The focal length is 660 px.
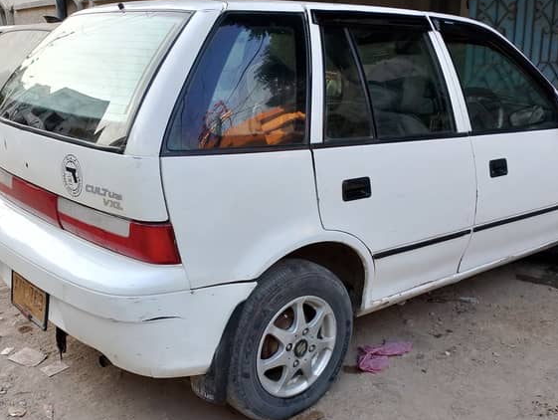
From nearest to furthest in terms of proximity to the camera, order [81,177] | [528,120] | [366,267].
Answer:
1. [81,177]
2. [366,267]
3. [528,120]

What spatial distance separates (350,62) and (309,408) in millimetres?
1612

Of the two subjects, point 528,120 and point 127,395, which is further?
point 528,120

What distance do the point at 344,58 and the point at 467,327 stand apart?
1.82 m

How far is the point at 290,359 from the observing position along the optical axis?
2.94m

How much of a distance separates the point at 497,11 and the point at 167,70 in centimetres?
541

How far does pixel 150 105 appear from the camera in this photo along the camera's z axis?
2423 mm

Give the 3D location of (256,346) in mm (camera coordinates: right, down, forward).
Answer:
(-95, 565, 2709)

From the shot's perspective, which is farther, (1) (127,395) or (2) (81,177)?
(1) (127,395)

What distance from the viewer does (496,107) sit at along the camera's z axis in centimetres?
374

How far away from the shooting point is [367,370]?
3.41 m

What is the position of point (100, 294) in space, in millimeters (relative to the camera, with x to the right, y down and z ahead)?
(-660, 312, 2431)

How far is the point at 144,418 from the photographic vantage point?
3.02 metres

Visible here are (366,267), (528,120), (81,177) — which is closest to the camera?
(81,177)

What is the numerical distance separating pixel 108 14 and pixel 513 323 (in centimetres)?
282

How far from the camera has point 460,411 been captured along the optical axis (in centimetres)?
305

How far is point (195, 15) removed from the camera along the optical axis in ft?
8.61

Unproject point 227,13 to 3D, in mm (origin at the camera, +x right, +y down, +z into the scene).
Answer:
(-207, -784, 2672)

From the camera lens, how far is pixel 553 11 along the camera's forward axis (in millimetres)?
6756

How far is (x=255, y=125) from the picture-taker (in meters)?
2.66

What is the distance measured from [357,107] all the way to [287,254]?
0.76 m

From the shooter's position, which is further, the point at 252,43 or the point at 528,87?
the point at 528,87

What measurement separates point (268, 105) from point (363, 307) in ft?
3.71
